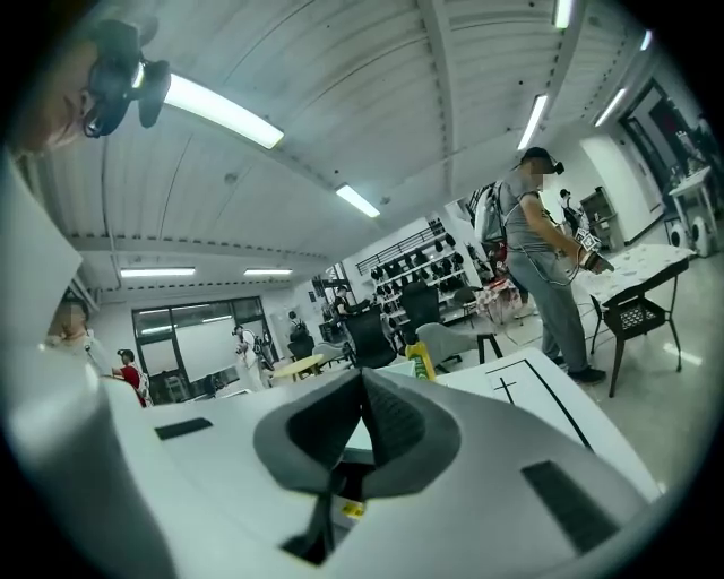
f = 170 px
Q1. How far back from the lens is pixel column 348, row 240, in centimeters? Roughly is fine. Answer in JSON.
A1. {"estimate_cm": 412}

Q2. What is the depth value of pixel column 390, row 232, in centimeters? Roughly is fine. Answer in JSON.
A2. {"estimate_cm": 425}

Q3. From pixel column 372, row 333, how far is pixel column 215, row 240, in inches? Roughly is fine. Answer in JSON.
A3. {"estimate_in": 111}

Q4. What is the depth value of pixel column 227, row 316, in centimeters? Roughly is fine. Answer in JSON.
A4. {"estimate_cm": 368}

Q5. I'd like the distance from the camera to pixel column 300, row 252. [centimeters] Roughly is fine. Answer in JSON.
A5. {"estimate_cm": 389}

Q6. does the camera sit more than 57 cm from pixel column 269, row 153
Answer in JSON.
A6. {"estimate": true}

